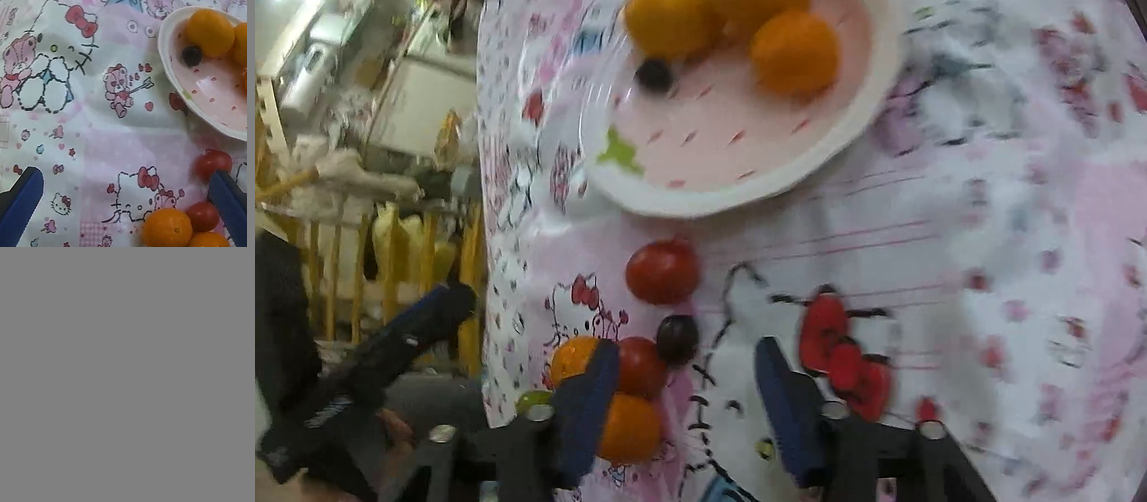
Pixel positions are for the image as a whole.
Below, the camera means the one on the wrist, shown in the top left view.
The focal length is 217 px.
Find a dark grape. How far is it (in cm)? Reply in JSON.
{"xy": [191, 55], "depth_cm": 23.7}
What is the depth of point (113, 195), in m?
0.175
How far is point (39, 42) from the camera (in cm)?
20.5
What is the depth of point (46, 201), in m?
0.159
